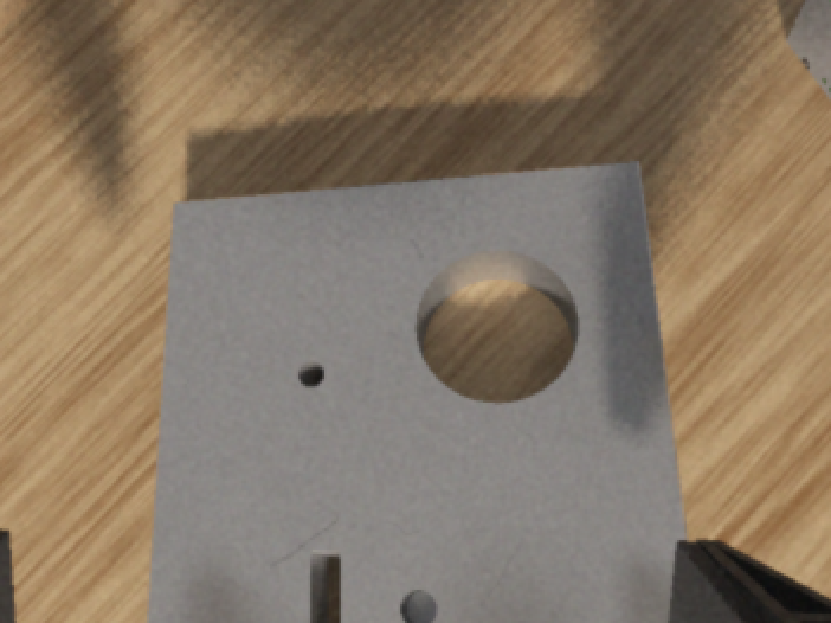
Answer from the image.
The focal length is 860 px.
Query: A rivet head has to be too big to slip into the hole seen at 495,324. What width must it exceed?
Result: Around 2.6 centimeters
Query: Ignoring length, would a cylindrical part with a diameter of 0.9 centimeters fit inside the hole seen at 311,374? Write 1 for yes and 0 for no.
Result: 0
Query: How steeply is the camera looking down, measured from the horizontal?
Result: Around 71 degrees
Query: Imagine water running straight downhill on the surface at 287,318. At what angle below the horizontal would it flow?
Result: Around 0 degrees
